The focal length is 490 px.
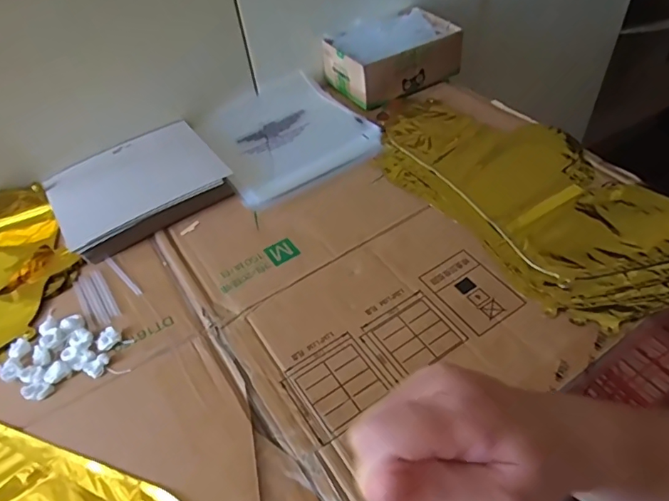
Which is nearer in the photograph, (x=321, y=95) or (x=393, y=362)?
(x=393, y=362)

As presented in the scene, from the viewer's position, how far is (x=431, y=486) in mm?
190

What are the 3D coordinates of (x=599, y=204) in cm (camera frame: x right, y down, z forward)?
(32.1, -5.6, 59.4)

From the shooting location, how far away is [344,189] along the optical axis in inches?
25.11

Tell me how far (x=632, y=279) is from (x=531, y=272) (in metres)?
0.11

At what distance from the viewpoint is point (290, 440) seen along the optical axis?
1.394 feet

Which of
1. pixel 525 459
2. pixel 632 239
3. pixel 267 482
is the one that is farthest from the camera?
pixel 632 239

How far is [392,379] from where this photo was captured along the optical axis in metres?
0.45

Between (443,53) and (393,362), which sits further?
(443,53)

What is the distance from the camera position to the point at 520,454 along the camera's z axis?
19.6 cm

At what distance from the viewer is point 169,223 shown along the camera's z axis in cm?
62.4

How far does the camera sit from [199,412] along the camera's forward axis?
44.6 centimetres

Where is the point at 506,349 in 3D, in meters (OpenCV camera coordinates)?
(0.165, 0.095, 0.469)

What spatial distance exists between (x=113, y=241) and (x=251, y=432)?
31.8 cm

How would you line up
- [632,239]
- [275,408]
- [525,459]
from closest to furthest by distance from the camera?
1. [525,459]
2. [275,408]
3. [632,239]

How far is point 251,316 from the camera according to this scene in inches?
20.16

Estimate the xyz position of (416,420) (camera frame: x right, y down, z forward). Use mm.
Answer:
(33, 68, 193)

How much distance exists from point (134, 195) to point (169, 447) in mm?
343

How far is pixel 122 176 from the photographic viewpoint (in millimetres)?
665

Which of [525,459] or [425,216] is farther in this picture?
[425,216]

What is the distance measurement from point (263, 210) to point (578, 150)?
0.43m

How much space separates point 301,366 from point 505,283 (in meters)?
0.23

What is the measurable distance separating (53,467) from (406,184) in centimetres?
48.0
